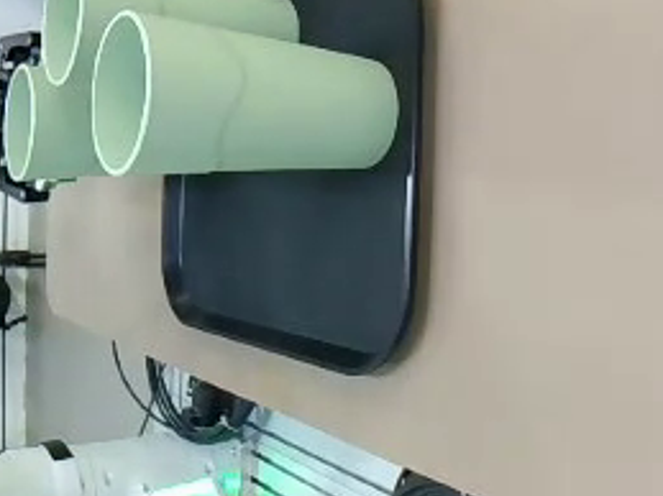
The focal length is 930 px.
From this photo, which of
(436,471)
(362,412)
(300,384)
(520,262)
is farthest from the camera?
(300,384)

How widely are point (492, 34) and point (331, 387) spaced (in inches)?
9.70

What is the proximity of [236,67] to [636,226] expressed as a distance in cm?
21.2

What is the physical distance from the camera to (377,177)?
551 mm

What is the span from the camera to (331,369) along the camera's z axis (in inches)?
22.47

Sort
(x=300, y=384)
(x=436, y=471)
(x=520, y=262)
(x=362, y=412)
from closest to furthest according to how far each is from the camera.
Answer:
(x=520, y=262), (x=436, y=471), (x=362, y=412), (x=300, y=384)

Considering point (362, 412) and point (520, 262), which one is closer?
point (520, 262)

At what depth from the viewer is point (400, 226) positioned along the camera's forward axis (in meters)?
0.531

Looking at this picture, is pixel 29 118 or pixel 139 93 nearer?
pixel 139 93

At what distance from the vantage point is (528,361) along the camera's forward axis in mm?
445

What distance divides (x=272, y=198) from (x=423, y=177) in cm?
16.8

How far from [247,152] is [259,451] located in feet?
1.753

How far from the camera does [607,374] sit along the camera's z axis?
402 mm

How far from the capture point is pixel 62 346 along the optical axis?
3884 millimetres

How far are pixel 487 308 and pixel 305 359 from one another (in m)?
0.162

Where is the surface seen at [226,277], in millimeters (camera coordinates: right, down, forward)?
(-81, 23, 717)

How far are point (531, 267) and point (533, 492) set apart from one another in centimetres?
10.9

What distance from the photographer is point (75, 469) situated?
3.121ft

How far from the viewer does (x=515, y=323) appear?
454mm

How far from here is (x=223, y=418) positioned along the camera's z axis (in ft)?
3.222

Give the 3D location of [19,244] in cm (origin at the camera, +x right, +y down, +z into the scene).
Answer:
(-147.5, -3.1, 423.2)

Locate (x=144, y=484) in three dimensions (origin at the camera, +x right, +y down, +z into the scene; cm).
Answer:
(-20.0, 25.7, 96.9)

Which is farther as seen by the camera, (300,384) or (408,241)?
(300,384)
